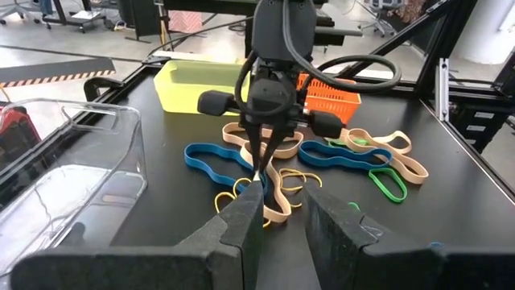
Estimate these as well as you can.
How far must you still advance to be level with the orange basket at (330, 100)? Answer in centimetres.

41.0cm

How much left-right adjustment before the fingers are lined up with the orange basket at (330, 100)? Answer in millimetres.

125mm to the right

